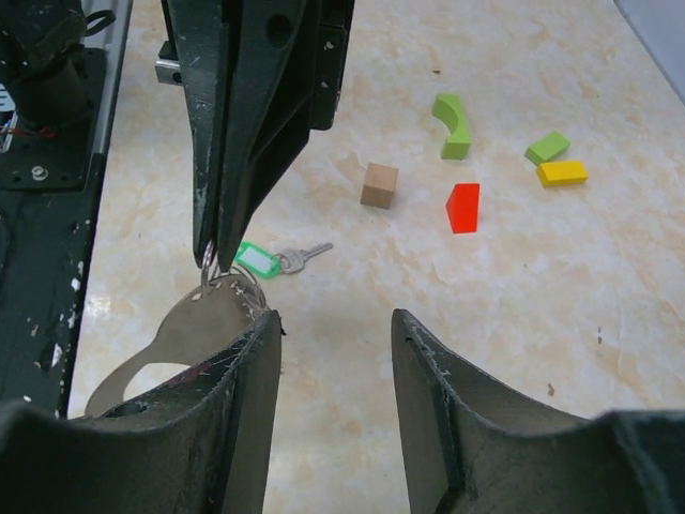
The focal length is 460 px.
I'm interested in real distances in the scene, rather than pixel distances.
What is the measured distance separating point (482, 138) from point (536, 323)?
227 millimetres

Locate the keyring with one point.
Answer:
(209,263)

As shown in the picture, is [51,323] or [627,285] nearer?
[51,323]

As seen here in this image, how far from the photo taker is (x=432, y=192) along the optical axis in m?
0.48

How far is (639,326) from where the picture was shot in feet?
1.39

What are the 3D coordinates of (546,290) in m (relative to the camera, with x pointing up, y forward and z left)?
(-0.032, 0.435, -0.194)

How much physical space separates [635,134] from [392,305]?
1.316ft

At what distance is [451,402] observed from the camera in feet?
0.26

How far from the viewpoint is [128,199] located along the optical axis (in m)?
0.44

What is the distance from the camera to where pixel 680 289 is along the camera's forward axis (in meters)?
0.45

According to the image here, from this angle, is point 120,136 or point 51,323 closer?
point 51,323

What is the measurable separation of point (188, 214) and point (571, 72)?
525mm

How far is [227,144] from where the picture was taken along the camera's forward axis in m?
0.15

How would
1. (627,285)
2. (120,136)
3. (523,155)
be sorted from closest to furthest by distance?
(627,285), (120,136), (523,155)

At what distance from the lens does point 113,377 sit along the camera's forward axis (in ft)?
1.17

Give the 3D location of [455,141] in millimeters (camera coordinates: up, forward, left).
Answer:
(122, 488, -120)

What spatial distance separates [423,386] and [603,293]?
1.373 feet

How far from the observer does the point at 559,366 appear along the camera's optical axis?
1.301 ft
